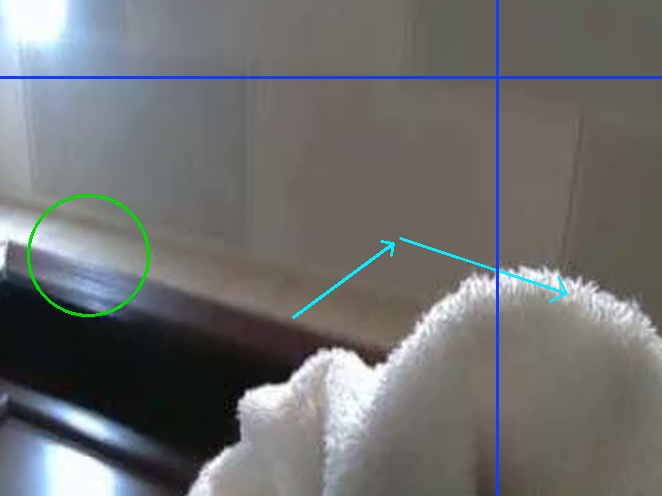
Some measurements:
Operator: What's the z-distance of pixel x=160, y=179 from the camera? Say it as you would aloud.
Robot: One hundred forty-three centimetres
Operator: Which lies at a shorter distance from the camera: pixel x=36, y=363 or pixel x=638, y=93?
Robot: Pixel x=638, y=93
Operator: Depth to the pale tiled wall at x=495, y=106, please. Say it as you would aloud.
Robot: One hundred nine centimetres
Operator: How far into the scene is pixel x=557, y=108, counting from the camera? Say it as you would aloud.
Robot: One hundred five centimetres
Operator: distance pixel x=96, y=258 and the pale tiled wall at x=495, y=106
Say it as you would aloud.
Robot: Eighty-seven centimetres
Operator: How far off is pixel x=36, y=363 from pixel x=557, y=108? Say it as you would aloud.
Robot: One hundred three centimetres
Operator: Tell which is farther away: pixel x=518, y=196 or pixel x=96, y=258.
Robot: Pixel x=96, y=258
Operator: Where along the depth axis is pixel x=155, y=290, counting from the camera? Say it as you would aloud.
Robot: One hundred sixteen centimetres
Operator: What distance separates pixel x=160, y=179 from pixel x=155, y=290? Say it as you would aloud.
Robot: Thirty-three centimetres
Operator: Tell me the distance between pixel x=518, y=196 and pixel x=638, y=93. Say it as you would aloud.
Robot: Twenty-three centimetres
